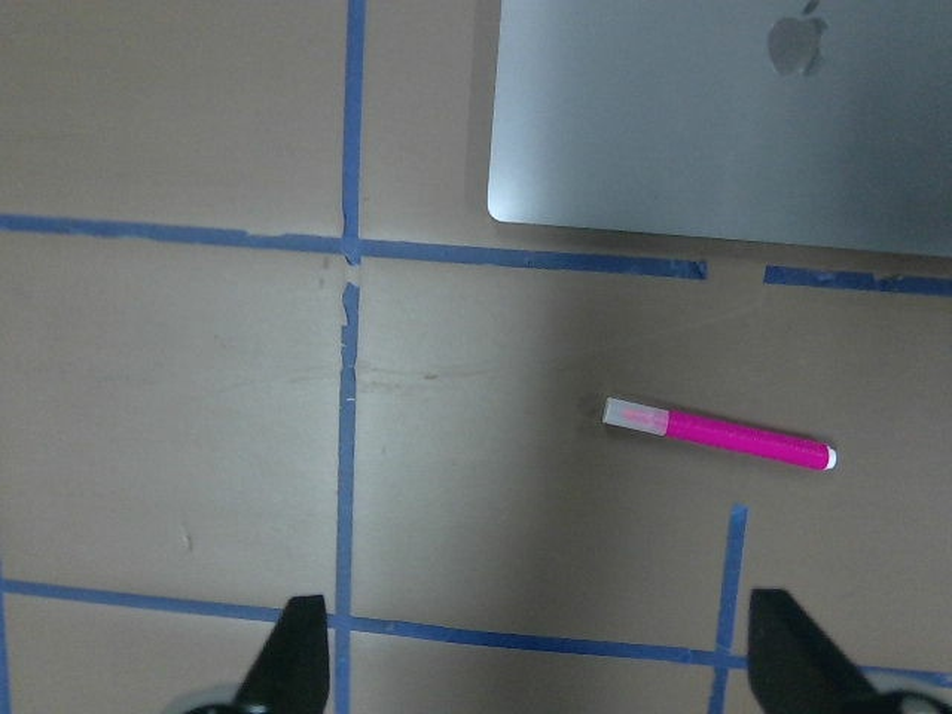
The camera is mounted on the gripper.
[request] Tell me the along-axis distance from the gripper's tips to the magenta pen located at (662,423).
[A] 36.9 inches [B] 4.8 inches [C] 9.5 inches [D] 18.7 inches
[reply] C
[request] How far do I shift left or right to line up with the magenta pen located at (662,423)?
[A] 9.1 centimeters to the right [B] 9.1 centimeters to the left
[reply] A
